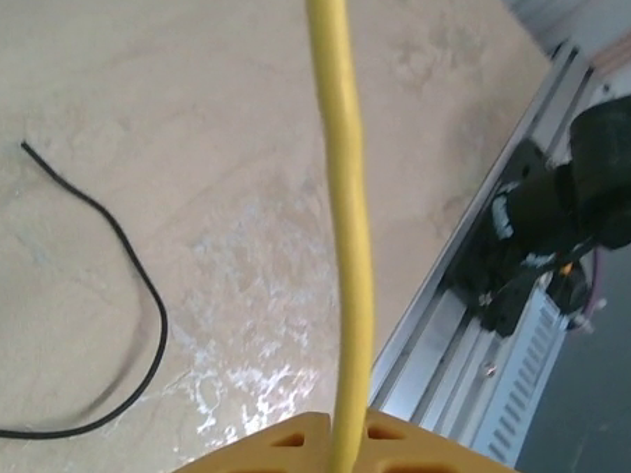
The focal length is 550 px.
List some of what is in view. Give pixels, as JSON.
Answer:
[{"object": "thin black cable", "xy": [165, 323]}, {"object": "thin yellow cable", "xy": [345, 183]}]

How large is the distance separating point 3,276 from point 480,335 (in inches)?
12.13

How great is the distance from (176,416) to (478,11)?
484mm

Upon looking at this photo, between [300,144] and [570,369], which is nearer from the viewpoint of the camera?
[300,144]

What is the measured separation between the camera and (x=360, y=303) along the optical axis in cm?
5.5

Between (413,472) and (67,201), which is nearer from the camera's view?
(413,472)

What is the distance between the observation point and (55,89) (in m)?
0.29

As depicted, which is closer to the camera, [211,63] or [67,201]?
[67,201]

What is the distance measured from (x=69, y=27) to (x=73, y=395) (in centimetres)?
20.4

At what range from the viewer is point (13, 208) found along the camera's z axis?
0.871 ft

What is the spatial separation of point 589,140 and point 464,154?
4.83 inches

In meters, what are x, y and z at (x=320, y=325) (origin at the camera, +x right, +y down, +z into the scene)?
(0.003, 0.054, 0.332)

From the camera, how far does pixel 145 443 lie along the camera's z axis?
0.26 m

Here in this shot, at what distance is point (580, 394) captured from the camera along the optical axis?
0.43m

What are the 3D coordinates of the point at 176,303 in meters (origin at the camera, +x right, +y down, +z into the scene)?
(-0.074, 0.036, 0.292)

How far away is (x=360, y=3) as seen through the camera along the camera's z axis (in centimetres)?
45.5

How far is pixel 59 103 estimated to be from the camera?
294mm

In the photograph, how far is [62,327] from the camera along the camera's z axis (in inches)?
10.22
